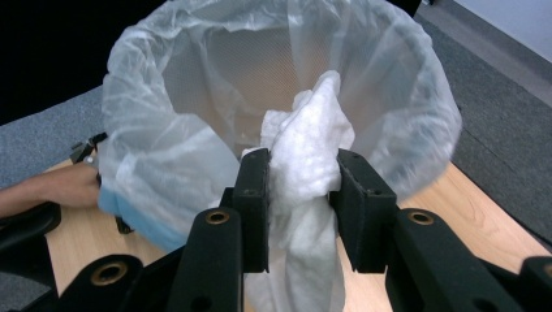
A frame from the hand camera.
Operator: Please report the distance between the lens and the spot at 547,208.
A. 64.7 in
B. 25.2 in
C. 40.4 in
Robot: C
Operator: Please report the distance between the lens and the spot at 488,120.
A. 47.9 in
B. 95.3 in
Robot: A
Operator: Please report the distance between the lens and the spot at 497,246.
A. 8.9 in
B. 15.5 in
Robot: B
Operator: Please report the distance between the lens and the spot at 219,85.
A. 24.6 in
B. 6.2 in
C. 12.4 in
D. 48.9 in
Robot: C
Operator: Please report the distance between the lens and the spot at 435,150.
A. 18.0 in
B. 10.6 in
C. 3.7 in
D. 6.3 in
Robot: D
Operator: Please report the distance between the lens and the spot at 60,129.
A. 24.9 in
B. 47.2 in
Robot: B
